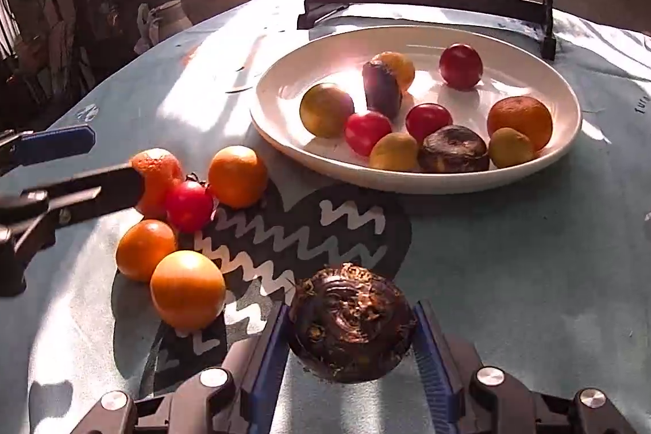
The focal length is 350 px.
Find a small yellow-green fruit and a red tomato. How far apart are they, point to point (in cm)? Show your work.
Small yellow-green fruit: pixel (395, 150), depth ~ 19.6 cm
Red tomato: pixel (366, 130), depth ~ 21.4 cm
Offset in the image plane ~ 2.3 cm
Depth offset = 21.4 - 19.6 = 1.8 cm
Distance = sqrt(offset in the image plane**2 + depth offset**2) = sqrt(2.3**2 + 1.8**2) = 2.9 cm
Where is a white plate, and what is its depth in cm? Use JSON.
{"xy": [337, 57], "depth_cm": 32.8}
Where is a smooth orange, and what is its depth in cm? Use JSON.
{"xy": [187, 285], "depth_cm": 14.7}
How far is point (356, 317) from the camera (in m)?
0.11
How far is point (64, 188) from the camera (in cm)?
9.9
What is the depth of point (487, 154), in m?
0.19
